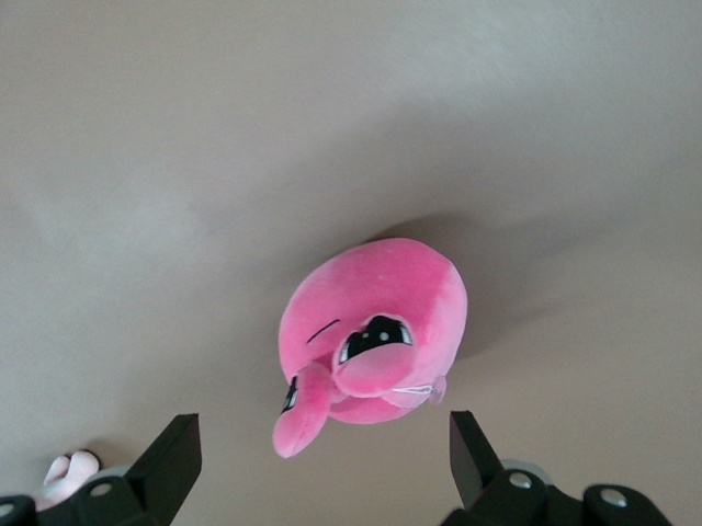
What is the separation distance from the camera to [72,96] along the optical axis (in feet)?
1.440

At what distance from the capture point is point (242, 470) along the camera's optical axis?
0.593m

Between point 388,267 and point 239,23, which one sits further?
point 239,23

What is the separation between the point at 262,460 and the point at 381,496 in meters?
0.167

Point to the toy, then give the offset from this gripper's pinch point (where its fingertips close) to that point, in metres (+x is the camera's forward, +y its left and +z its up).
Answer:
(373, 340), offset (0.130, -0.024, 0.008)

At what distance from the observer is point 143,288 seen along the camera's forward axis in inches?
20.14

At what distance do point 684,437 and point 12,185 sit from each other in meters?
0.800

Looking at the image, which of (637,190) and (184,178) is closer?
(637,190)

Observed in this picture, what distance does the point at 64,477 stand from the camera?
637mm

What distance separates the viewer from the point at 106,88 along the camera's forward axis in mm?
428

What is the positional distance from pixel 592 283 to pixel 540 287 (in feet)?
0.155

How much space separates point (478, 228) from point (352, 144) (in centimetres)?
14.4

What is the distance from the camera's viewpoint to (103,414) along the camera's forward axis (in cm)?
61.0

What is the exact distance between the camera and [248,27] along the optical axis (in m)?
0.381

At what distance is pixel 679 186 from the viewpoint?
35.8cm

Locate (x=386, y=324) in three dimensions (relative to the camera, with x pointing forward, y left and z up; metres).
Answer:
(0.300, -0.023, -0.043)

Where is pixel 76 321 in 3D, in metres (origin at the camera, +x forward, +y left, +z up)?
(0.554, 0.365, -0.075)

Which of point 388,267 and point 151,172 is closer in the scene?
point 388,267
